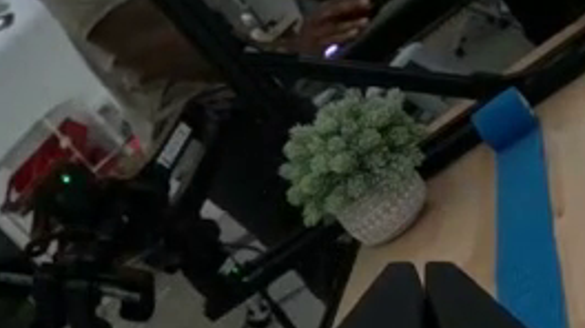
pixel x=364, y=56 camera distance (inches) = 48
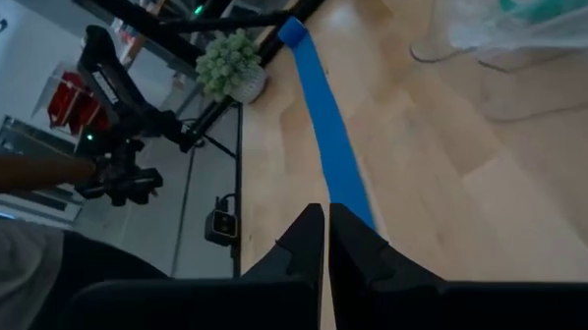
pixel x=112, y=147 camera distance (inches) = 33
